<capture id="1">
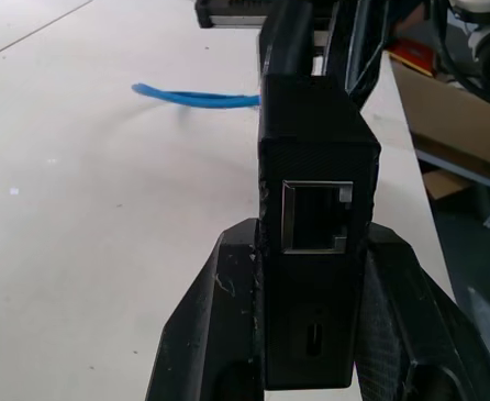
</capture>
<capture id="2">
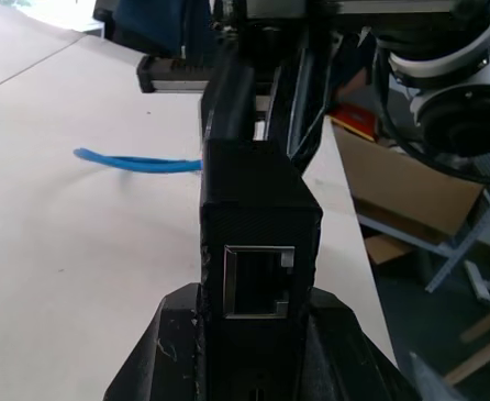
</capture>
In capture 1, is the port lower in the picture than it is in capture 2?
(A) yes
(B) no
B
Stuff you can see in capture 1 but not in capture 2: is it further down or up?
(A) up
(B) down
B
